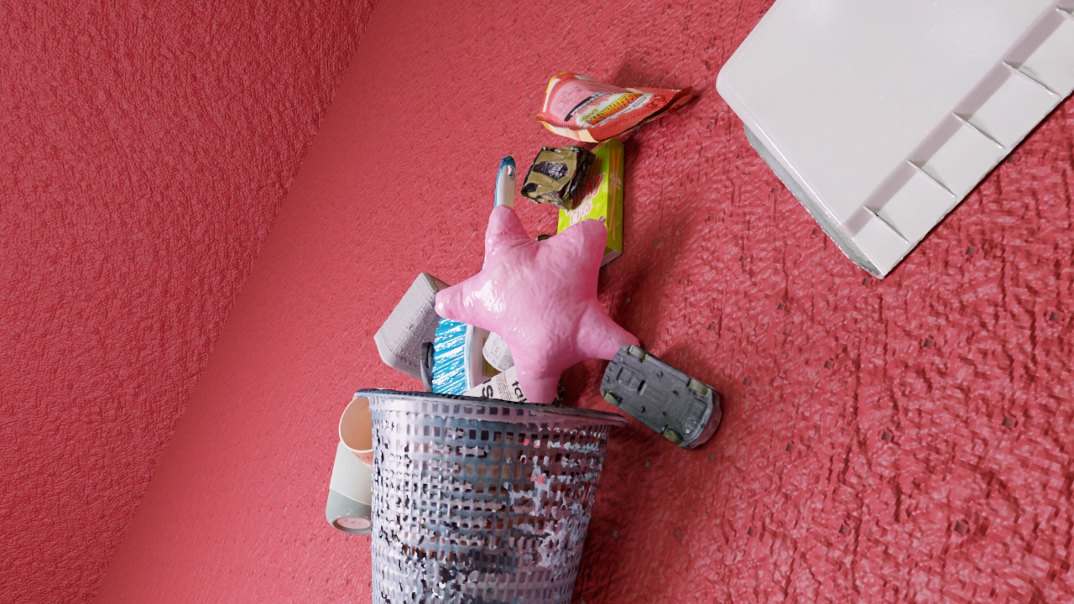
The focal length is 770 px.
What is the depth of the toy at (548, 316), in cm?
71.7
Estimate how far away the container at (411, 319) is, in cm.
101.1
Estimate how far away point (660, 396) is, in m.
0.607
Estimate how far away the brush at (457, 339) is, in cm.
90.6
